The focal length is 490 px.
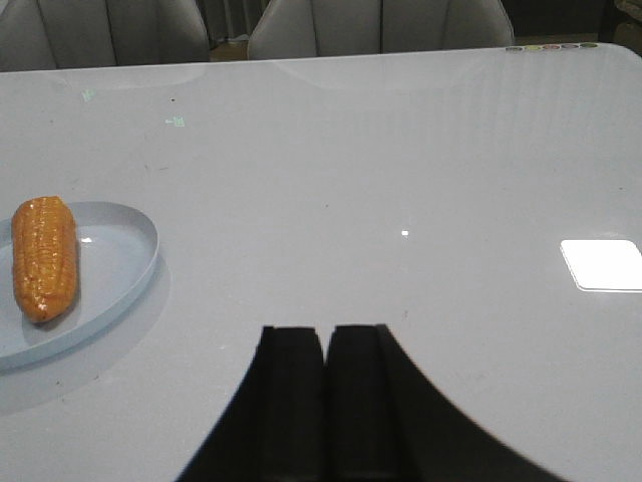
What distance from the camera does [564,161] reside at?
488 mm

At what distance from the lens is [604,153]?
0.49 metres

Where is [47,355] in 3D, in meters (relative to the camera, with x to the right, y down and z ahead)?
(-0.175, 0.082, 0.323)

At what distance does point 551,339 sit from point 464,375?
0.205ft

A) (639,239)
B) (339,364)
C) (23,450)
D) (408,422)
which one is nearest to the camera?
(408,422)

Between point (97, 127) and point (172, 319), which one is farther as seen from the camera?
point (97, 127)

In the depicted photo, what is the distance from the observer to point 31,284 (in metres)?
0.33

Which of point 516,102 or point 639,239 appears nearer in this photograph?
point 639,239

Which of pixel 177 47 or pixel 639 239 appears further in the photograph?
pixel 177 47

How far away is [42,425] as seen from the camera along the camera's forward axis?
11.11 inches

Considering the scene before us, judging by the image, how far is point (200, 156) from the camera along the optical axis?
555 mm

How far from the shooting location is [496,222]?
0.41 meters

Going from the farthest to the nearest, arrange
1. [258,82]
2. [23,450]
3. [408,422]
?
[258,82]
[23,450]
[408,422]

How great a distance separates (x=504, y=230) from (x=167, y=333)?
0.27 m

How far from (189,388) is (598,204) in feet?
1.18

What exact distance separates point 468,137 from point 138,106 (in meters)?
0.45

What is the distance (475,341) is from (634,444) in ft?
0.31

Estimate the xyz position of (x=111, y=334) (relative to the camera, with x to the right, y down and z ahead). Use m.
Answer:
(-0.139, 0.071, 0.336)

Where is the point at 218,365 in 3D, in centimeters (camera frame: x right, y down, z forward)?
(-6.2, 8.4, 30.9)

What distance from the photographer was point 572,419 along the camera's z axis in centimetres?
26.2

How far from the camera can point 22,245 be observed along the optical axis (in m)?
0.36

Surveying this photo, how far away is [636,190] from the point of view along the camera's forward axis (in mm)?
436

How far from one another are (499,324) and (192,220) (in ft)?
0.89
